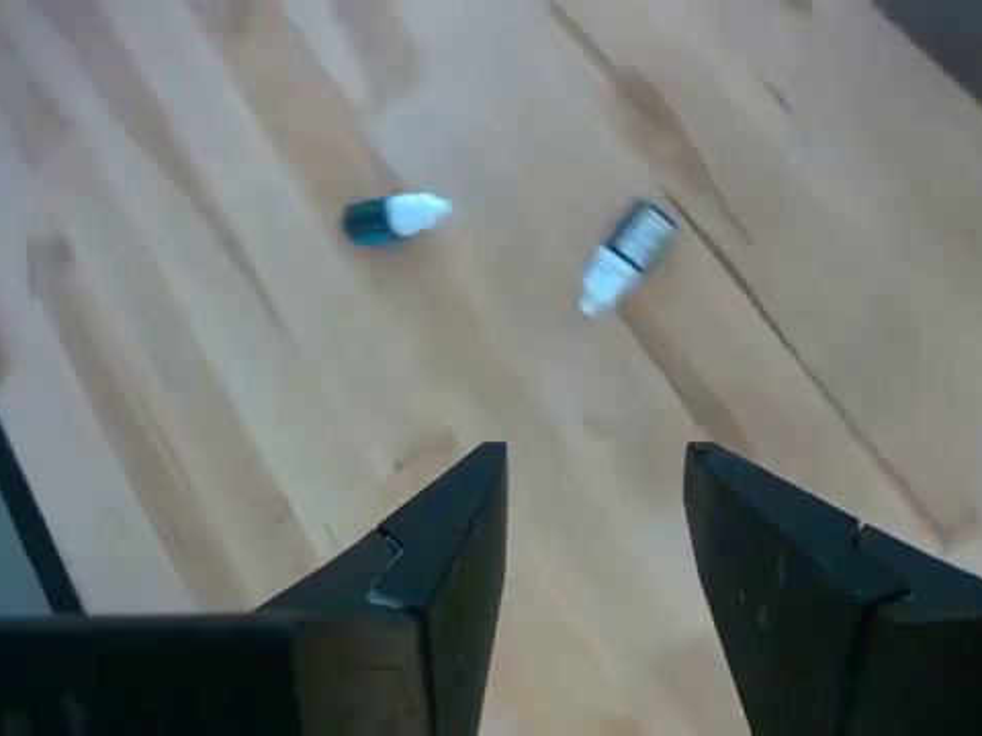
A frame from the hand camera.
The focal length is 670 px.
- how far is the hand from the white cap located at column 393, row 217 at the finger tips
Use metres.
- 0.209 m
